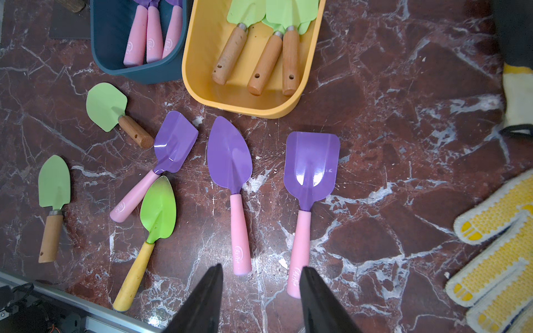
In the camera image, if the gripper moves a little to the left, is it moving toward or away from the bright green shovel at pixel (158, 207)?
toward
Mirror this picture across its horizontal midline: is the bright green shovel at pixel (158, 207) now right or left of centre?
left
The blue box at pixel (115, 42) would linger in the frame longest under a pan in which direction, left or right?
left
